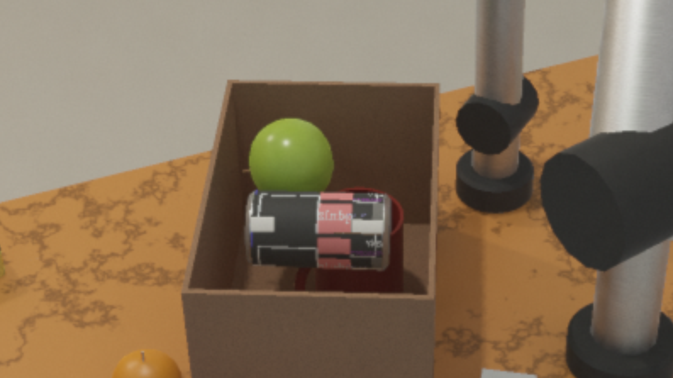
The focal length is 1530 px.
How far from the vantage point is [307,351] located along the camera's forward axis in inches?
48.91

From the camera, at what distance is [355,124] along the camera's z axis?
146.3 centimetres

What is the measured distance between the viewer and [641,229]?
0.885 m

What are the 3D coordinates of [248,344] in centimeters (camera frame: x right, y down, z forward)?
(-7.1, 12.6, 124.2)

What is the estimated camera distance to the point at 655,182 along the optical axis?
88.7cm

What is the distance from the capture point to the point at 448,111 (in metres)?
1.692

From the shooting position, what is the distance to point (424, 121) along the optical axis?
1.455m

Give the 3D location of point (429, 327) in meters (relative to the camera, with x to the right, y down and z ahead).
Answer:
(0.074, 0.111, 1.217)

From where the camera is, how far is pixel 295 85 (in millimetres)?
1440

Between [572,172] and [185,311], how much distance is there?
0.428 meters

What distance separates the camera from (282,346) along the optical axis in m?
1.241

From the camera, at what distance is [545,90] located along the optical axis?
1717 mm

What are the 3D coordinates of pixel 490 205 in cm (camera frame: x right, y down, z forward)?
(15.5, 1.7, 153.7)
